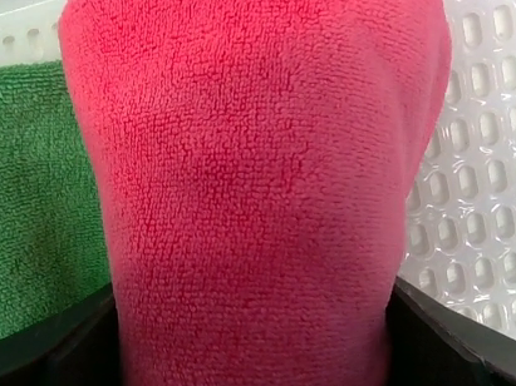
Query: distance from fingertips to the towel seen at column 258, row 55? A rough figure will do.
Result: 8cm
